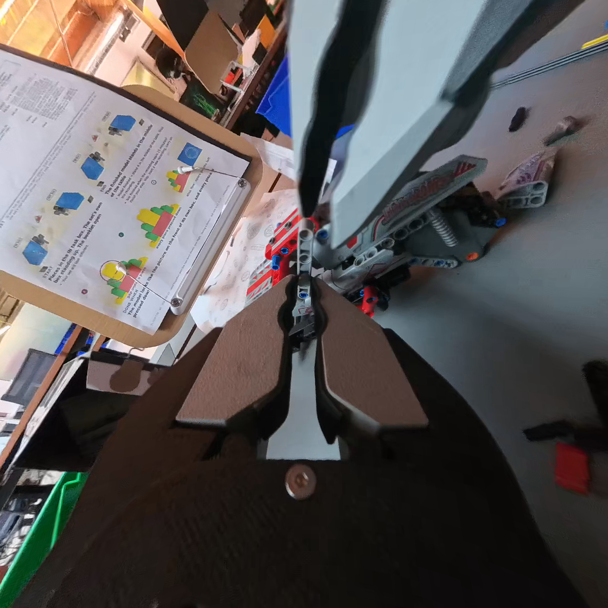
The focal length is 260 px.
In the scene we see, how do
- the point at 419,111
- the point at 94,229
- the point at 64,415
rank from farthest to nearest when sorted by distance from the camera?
the point at 94,229 > the point at 64,415 > the point at 419,111

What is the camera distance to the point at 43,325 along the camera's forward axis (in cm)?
445.6

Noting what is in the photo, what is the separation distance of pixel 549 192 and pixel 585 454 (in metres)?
0.13

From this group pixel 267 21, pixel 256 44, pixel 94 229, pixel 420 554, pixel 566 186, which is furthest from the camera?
pixel 267 21

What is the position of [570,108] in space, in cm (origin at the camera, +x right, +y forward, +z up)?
(16.2, 15.6, 11.9)

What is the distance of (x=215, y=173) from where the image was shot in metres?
0.37

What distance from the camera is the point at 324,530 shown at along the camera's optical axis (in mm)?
44

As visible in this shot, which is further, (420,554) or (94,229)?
(94,229)

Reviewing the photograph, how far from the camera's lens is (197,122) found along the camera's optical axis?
380 mm

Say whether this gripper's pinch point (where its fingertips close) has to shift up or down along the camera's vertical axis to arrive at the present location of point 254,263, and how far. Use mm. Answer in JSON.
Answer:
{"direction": "up", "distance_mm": 42}

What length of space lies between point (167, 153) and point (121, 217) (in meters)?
0.11

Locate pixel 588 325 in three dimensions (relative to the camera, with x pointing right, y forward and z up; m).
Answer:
(0.124, 0.111, -0.009)

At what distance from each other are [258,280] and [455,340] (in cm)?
13.8

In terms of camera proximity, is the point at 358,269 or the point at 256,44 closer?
the point at 358,269

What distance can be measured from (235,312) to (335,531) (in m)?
0.31

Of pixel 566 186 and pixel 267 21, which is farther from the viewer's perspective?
pixel 267 21

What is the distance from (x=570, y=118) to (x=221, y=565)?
24.7cm

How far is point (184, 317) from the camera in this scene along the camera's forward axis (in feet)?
1.15

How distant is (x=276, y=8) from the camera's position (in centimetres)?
376.1

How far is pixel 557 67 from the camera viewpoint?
0.17 metres

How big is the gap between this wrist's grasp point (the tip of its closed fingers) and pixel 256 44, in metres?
2.25

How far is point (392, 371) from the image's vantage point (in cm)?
7.8

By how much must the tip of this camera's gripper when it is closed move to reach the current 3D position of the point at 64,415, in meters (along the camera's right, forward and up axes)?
(-0.188, 0.048, -0.102)

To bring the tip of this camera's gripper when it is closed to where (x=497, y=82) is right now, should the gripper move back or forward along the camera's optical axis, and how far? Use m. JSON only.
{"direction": "forward", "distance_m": 0.053}

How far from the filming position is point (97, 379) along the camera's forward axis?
0.17 meters

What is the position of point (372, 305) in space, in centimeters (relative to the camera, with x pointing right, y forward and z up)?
(4.2, 15.8, -0.1)
